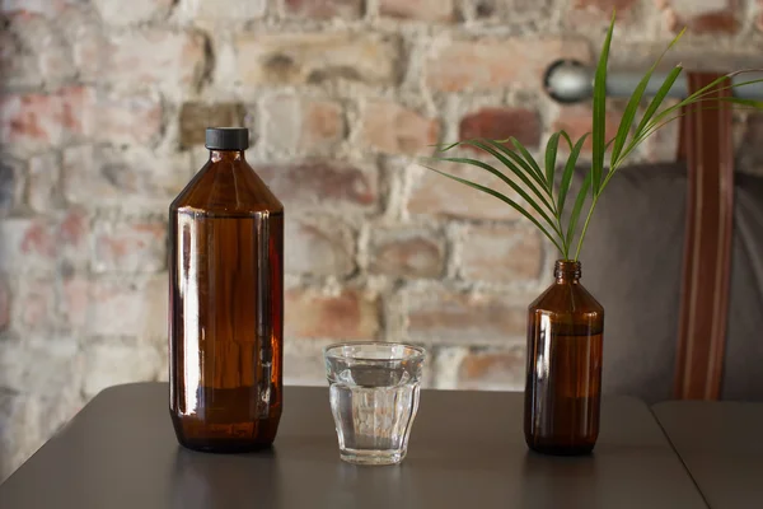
Is the large brown glass bottle seen at (225, 304)'s width bigger than 0.046 metres?
[A] No [B] Yes

[B]

What would a ruler say the large brown glass bottle seen at (225, 304) is, lengthwise?
[A] 0.12 metres [B] 0.25 metres

[B]

Could you estimate how far the drinking glass is from the camera?
[A] 1.27 metres [B] 5.94 metres [C] 2.75 metres

[A]

For my lab report, what is the width of the drinking glass?
[A] 0.07 metres [B] 0.03 metres [C] 0.10 metres [D] 0.04 metres

[A]

For the brown leather strap, is its width over 0.02 metres?
[A] Yes [B] No

[A]

Work out how far the brown leather strap is from the camera's viewpoint.
[A] 1.71 metres [B] 3.03 metres

[A]

